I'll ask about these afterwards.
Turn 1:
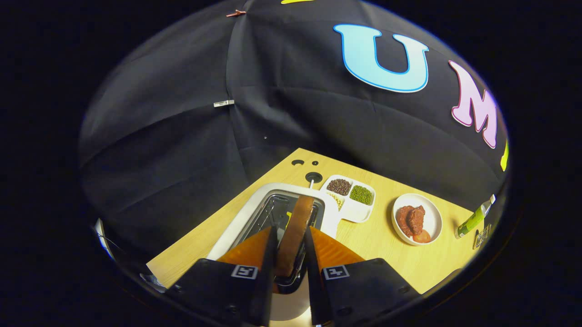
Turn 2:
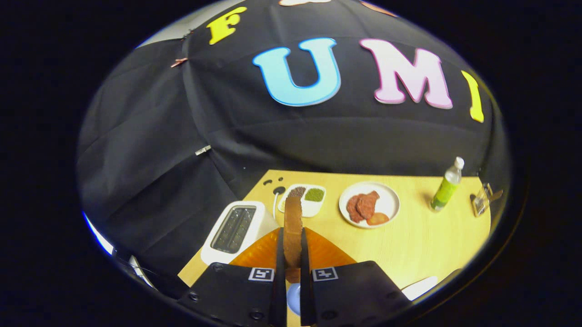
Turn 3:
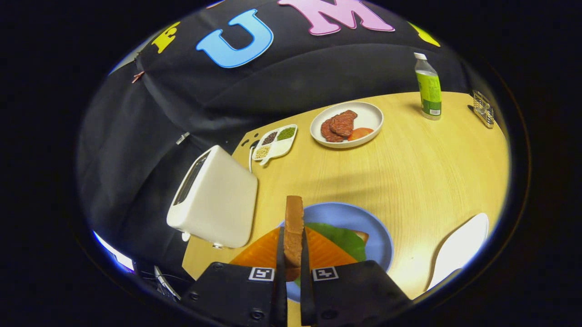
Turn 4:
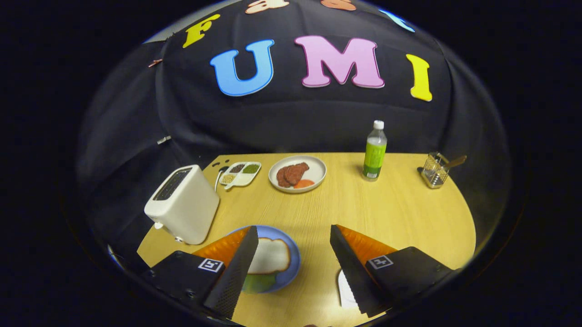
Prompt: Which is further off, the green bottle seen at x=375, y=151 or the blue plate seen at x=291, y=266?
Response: the green bottle

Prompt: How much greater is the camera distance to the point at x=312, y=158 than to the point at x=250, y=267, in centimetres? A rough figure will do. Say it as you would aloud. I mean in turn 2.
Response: sixty-two centimetres

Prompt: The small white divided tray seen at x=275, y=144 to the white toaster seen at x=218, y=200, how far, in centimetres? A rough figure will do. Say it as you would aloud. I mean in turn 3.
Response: twenty-eight centimetres

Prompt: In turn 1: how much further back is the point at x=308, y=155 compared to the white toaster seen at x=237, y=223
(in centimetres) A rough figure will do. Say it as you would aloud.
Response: forty-three centimetres

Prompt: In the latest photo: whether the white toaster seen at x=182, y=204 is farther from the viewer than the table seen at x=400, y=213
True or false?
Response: false

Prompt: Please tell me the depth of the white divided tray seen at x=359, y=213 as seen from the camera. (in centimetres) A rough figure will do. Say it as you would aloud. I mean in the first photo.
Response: thirty-three centimetres

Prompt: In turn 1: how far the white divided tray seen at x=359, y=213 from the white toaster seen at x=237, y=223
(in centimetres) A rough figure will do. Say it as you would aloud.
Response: twenty-nine centimetres

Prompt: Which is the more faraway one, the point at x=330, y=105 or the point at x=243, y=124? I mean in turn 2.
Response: the point at x=243, y=124

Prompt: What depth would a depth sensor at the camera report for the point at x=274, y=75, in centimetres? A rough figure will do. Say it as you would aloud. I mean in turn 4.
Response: fifty centimetres

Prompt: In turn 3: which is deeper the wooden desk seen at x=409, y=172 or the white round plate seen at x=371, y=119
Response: the white round plate

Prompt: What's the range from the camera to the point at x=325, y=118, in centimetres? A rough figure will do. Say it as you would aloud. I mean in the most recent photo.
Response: sixty centimetres

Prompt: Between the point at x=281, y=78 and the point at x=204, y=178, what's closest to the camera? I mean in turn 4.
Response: the point at x=204, y=178

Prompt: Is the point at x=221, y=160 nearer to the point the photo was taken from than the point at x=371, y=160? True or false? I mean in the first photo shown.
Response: false

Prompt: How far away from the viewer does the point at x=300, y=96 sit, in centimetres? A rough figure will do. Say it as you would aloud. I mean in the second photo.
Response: fifty centimetres

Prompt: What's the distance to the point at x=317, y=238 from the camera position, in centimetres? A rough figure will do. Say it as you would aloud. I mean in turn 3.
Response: twelve centimetres

